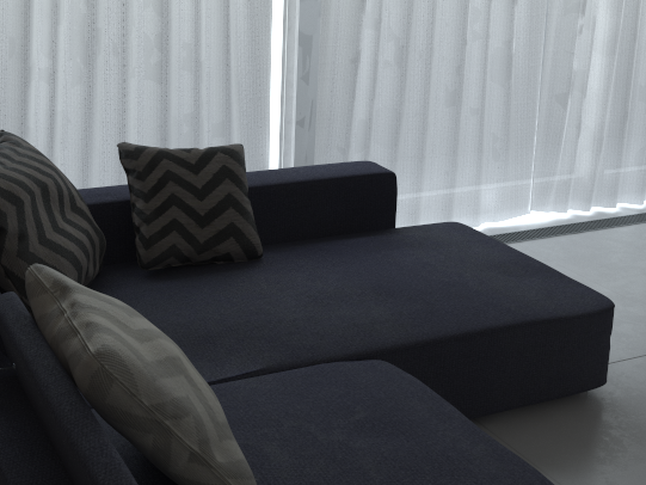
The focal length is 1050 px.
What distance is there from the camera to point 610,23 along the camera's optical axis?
15.4 ft

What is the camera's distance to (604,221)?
4.87m

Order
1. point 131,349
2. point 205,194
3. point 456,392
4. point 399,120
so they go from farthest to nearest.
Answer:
point 399,120 → point 205,194 → point 456,392 → point 131,349

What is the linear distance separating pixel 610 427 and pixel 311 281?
931 mm

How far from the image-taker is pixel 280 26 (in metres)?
4.10

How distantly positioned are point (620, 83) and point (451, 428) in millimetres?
2920

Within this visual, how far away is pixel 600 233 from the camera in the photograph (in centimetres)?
471

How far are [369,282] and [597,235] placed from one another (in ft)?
6.22

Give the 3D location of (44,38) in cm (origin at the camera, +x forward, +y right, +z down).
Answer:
(359, -97, -71)

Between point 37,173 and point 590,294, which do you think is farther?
point 590,294

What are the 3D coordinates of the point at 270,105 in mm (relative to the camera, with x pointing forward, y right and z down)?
(4197, -210, -548)

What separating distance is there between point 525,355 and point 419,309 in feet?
1.07

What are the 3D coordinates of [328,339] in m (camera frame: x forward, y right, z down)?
(2.77, 0.01, 0.25)

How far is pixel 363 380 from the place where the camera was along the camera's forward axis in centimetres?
259

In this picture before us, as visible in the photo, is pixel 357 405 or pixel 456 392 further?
pixel 456 392

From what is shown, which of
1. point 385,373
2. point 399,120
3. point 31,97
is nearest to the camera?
point 385,373

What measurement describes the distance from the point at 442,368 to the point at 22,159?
1.26 metres

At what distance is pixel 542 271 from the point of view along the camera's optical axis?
338 centimetres

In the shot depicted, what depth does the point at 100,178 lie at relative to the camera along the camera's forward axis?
12.7ft

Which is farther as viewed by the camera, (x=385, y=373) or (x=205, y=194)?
(x=205, y=194)

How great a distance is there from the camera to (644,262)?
439 cm

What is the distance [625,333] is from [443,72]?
1332 mm

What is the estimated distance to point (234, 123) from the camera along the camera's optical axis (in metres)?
4.02
